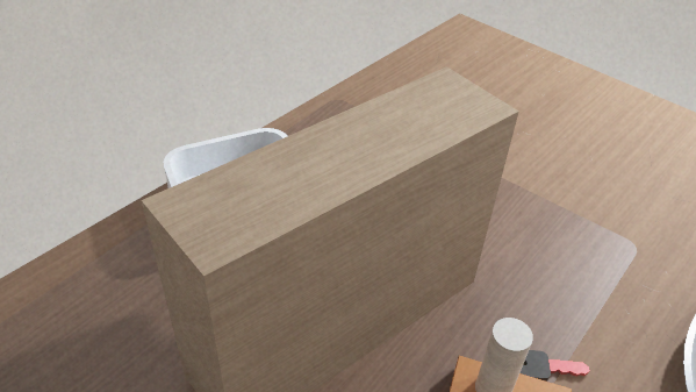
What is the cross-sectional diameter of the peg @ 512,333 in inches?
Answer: 0.8
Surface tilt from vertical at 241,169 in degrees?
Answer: 90
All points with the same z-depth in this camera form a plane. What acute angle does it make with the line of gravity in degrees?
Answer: 43
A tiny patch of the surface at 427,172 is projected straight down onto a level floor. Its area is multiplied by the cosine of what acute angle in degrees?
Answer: 90
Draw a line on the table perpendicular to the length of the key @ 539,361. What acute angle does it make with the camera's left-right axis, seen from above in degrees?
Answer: 87
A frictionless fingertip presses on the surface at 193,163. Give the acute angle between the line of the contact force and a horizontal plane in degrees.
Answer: 0
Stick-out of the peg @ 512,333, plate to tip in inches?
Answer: 2.1
